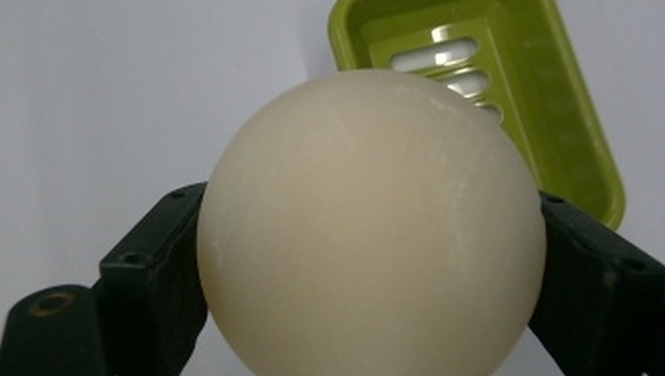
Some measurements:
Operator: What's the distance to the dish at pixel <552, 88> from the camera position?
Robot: 182 mm from the camera.
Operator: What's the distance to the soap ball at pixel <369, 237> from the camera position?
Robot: 72 mm from the camera.
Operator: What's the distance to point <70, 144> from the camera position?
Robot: 204 mm from the camera.
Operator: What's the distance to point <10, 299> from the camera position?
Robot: 194 mm from the camera.
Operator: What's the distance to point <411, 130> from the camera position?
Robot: 73 mm from the camera.
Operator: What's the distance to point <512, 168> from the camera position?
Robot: 78 mm from the camera.
